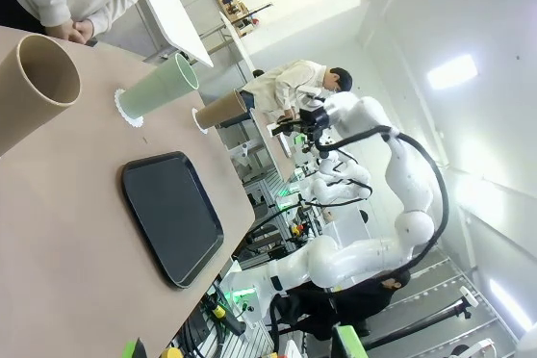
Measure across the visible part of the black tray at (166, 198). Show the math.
True size ≈ 26.1 cm
Edge pixels: (147, 159), (201, 268)
Size in pixels = √((201 - 147)² + (268 - 159)²) = 122 px
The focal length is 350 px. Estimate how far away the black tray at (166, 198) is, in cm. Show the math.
Distance = focal length × true size / size in pixels = 350 × 26.1 / 122 = 74.9 cm
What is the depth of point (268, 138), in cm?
252.1
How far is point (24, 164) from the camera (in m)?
0.407
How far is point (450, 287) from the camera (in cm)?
390.2
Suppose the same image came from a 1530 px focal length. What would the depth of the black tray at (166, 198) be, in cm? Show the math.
Distance = focal length × true size / size in pixels = 1530 × 26.1 / 122 = 327.3 cm
